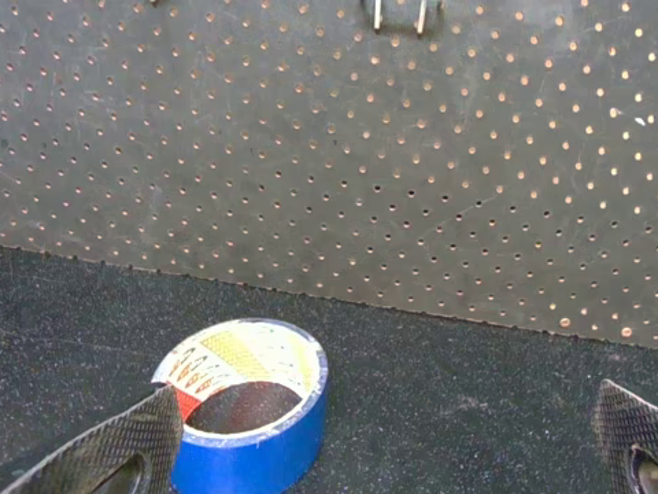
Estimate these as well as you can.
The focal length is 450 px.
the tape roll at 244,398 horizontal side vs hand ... Left
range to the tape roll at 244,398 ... 0.286m
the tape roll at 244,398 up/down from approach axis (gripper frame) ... 0.144m down
